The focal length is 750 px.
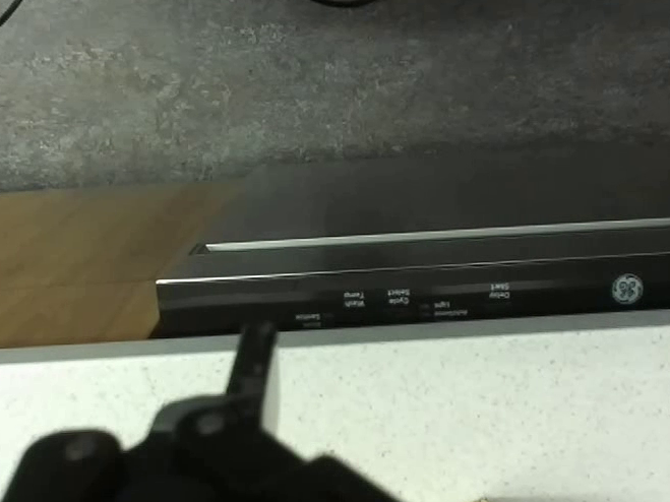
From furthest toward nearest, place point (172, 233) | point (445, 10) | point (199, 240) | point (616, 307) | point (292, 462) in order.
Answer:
point (445, 10), point (172, 233), point (199, 240), point (616, 307), point (292, 462)

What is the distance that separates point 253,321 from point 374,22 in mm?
842

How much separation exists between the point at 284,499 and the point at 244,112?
1219mm

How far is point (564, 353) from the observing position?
450mm

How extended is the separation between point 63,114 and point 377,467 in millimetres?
1016

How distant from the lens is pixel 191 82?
1261mm

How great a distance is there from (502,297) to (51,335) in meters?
0.311

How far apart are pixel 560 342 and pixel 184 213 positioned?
607mm

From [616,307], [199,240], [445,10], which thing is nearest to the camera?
[616,307]

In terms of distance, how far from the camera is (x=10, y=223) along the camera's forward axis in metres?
0.969

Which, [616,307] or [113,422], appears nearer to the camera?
[113,422]

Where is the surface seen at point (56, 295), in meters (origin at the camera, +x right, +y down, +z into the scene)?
(-0.230, 0.037, 0.614)

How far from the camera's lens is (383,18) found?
1229 millimetres

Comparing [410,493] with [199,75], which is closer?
[410,493]

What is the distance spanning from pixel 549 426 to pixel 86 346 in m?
0.295

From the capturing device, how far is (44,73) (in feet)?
4.141

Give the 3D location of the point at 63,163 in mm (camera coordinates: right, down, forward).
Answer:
(-473, -153, 1299)

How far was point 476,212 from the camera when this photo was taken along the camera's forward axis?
67.1cm

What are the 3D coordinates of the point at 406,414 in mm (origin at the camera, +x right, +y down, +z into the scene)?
(44, 101, 461)

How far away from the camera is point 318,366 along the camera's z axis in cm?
45.2

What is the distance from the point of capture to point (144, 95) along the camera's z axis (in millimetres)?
1268

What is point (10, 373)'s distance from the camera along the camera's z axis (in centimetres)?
45.3

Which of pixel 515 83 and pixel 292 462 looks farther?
pixel 515 83
